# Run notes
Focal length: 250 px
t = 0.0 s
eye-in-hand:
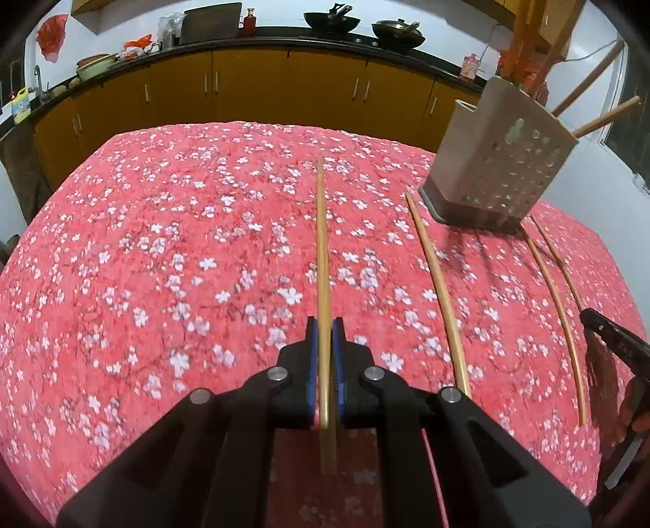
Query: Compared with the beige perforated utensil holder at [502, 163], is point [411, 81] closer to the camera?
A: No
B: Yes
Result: A
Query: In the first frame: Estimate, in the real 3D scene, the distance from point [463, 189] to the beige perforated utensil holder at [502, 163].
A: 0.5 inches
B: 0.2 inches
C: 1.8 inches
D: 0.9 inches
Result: C
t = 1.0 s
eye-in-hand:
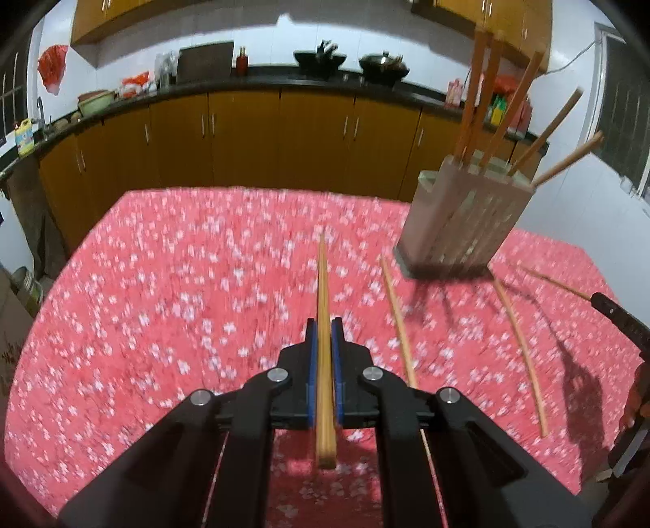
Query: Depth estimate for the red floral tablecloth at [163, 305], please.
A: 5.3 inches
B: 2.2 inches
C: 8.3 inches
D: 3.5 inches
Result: C
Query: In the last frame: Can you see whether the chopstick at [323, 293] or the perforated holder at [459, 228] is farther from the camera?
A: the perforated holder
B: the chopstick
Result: A
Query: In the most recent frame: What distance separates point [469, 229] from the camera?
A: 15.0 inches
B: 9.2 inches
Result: B
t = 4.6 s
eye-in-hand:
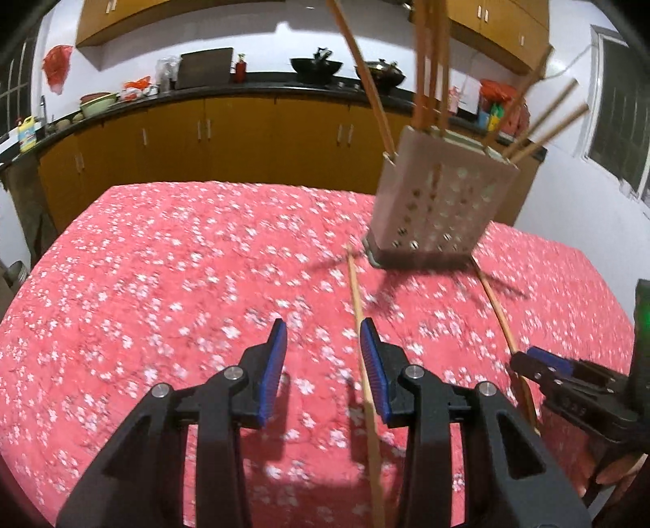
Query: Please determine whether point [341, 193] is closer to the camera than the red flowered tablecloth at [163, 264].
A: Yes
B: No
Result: B
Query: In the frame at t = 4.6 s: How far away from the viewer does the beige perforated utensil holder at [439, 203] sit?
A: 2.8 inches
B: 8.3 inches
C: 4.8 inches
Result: B
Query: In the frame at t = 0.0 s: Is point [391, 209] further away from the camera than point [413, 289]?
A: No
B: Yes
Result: B
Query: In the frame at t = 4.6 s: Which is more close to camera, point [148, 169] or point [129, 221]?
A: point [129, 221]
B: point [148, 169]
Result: A
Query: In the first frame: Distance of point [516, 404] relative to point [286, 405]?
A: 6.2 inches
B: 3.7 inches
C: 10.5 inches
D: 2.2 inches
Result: A
